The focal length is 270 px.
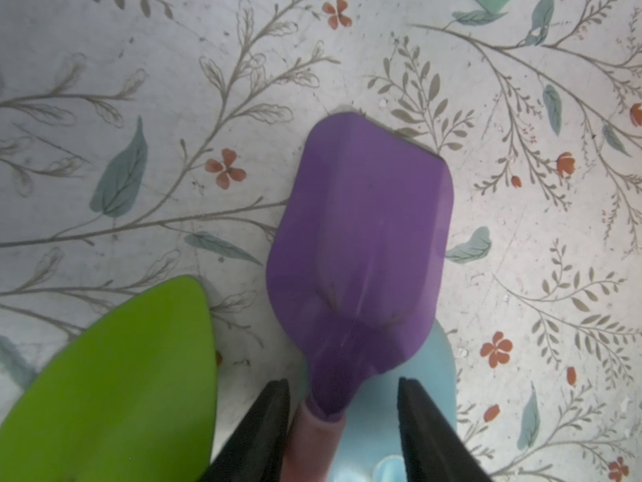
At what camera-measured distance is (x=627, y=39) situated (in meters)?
0.130

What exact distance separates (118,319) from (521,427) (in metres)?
0.183

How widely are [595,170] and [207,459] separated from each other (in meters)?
0.207

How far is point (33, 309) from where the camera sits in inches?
3.99

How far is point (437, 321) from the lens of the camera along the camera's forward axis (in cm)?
12.0

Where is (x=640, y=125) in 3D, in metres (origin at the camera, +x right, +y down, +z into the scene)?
(0.171, -0.058, 0.132)

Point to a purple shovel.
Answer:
(358, 233)

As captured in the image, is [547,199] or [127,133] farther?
[547,199]

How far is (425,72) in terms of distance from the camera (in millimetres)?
116

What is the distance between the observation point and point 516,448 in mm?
128

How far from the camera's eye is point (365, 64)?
11.3 centimetres

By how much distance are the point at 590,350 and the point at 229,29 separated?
22.1 centimetres

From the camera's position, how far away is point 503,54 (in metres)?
0.121

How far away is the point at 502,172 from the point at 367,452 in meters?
0.127

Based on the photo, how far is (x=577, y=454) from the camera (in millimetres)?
133

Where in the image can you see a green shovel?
[114,384]

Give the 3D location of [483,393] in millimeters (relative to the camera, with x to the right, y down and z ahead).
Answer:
(78, 68, 124)
